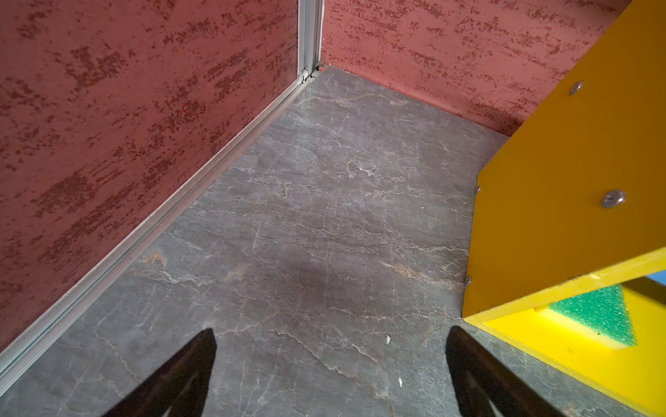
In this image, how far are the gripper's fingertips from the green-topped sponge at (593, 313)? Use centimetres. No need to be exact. 26
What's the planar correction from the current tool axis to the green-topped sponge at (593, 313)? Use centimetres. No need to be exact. 24 to the right, 8 down
